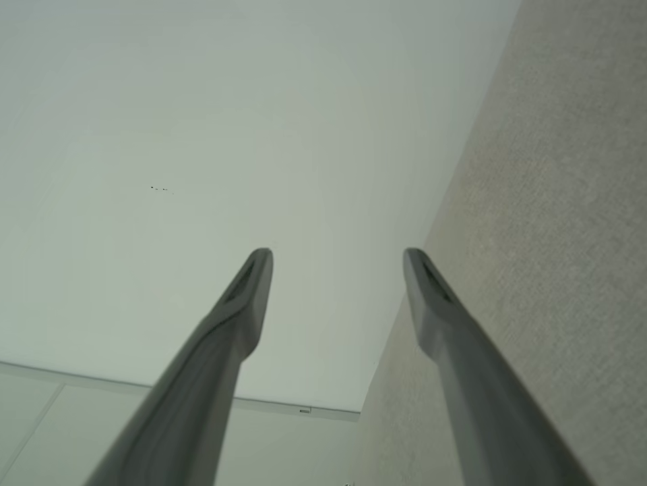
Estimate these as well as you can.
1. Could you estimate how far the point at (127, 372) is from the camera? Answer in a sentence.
It's 108 centimeters away.
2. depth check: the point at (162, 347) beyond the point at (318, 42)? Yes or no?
Yes
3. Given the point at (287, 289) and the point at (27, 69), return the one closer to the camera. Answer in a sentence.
The closer one is the point at (27, 69).
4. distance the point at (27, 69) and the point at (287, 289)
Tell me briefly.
Best guess: 65 centimeters.
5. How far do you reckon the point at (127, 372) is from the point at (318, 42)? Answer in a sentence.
That's roughly 112 centimeters.
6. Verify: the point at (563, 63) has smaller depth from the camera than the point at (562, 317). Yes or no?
No
